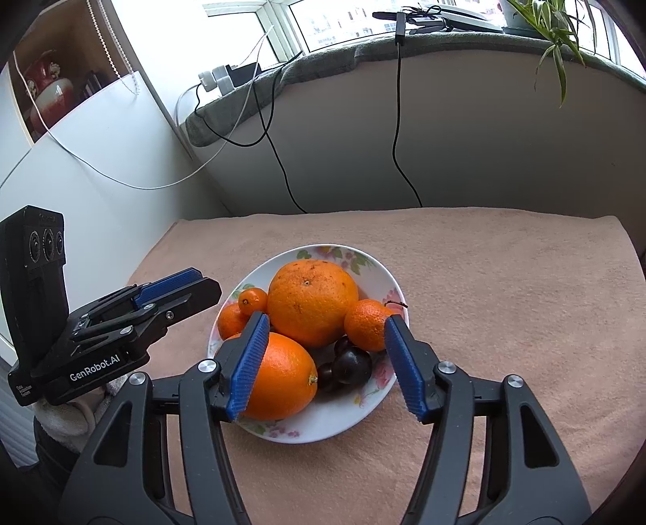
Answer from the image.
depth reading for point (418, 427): 0.133 meters
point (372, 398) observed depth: 0.137 meters
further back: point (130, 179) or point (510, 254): Point (130, 179)
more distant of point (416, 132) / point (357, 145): Point (357, 145)
